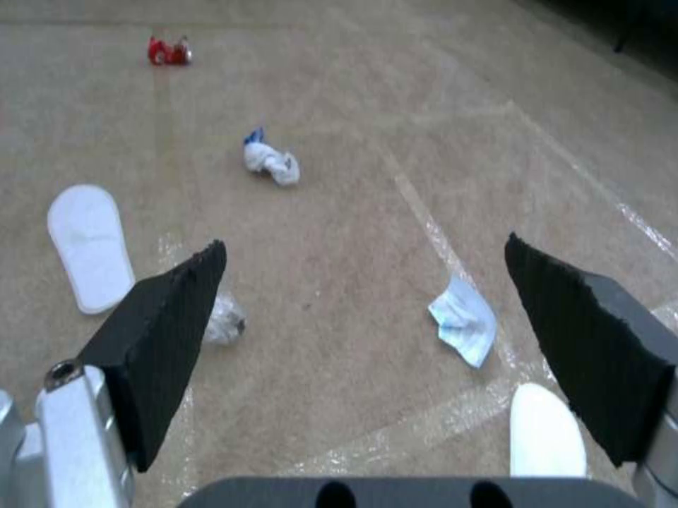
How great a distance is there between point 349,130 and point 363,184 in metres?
0.196

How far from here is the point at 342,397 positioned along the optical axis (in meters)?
0.531

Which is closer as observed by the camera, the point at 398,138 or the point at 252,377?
the point at 252,377

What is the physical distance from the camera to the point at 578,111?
1.290 metres

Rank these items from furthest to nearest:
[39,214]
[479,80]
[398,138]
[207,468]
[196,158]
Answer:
1. [479,80]
2. [398,138]
3. [196,158]
4. [39,214]
5. [207,468]

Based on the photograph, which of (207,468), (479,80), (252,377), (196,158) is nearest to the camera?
(207,468)

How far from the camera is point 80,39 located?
3.588ft

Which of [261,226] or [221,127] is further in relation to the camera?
[221,127]

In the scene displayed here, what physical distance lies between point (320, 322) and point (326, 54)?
3.098ft

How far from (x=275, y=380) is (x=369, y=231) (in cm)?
33.4

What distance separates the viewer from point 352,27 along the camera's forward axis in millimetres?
1487

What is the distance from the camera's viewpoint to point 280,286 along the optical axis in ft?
2.092

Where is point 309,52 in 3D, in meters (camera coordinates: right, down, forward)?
(-0.114, -0.572, 1.269)

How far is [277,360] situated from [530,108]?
1.183 metres

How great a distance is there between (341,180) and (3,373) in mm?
656

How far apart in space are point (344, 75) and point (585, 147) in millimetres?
823

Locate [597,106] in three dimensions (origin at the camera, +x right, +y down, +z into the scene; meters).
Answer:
(1.010, -0.449, 1.341)

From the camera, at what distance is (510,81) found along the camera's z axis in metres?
1.378

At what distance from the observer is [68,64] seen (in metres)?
0.994

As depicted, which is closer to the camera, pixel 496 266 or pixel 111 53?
pixel 496 266

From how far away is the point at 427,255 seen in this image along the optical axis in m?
0.736

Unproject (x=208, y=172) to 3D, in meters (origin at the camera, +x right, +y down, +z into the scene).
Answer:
(-0.307, -0.149, 0.798)

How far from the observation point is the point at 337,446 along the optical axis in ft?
1.604
